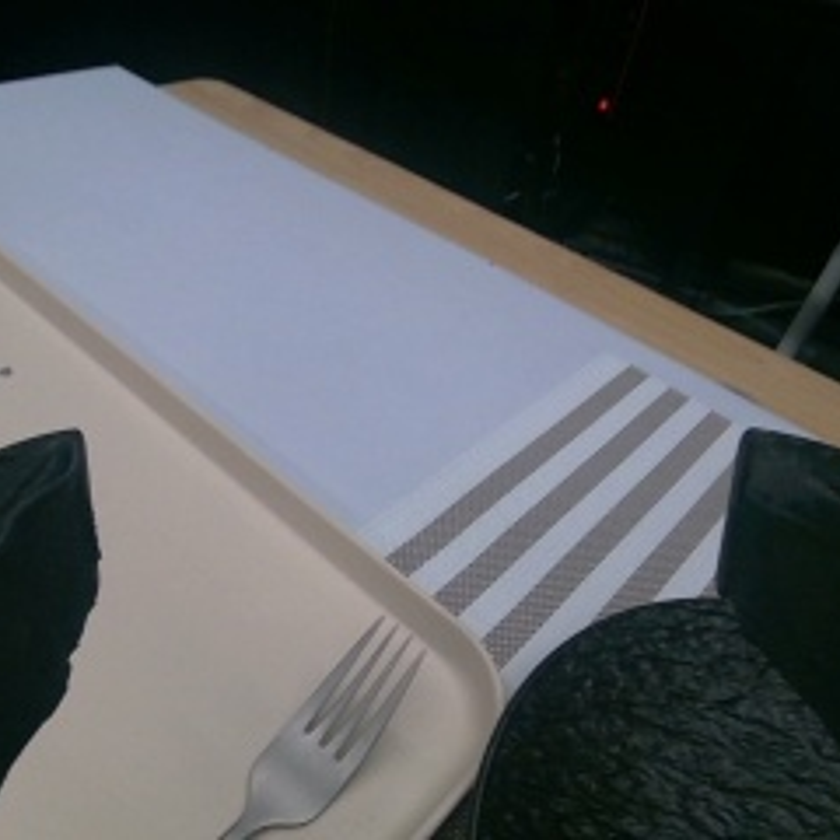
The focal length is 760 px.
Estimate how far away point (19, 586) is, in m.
0.07
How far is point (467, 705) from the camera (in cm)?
23.6
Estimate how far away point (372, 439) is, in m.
0.33
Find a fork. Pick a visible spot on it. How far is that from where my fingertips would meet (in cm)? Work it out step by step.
Where the fingertips would meet: at (398, 464), depth ≈ 11.2 cm
Fork: at (320, 743), depth ≈ 22.1 cm
Forward = object depth − fingertip depth = 22.1 − 11.2 = 10.9 cm
Right of the fingertips ≈ -1.4 cm
Down from the fingertips ≈ 8.8 cm
Distance = √(forward² + right² + down²) = √(10.9² + (-1.4)² + 8.8²) = 14.1 cm
